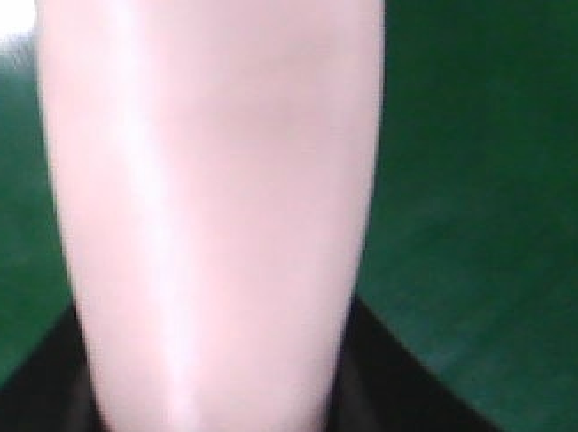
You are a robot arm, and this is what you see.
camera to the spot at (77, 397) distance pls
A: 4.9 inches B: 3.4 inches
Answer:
B: 3.4 inches
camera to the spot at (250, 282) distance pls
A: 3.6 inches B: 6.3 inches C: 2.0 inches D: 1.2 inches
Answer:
A: 3.6 inches
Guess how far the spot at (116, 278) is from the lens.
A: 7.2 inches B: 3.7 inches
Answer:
B: 3.7 inches
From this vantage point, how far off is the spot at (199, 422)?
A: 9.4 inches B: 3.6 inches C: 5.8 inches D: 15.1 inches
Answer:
B: 3.6 inches
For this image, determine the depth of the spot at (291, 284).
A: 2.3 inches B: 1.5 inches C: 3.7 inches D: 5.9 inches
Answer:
C: 3.7 inches
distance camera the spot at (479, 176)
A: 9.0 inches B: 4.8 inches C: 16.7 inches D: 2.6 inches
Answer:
A: 9.0 inches
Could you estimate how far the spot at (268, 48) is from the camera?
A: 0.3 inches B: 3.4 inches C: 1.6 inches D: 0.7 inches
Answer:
B: 3.4 inches
